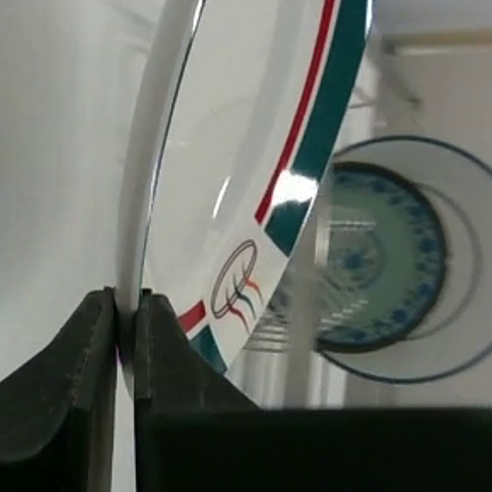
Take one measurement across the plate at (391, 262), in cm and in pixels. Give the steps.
Actual span ≈ 14.0 cm
Edge pixels: (378, 348), (394, 171)
Apparent span = √((394 − 378)² + (348 − 171)²) = 178 px
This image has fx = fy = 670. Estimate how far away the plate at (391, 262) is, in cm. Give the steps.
Distance = focal length × actual span / apparent span = 670 × 14.0 / 178 = 52.7 cm
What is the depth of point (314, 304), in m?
0.52
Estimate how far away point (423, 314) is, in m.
0.52
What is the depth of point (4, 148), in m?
0.28
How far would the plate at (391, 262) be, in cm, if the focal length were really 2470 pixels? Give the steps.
Distance = focal length × actual span / apparent span = 2470 × 14.0 / 178 = 194.3 cm
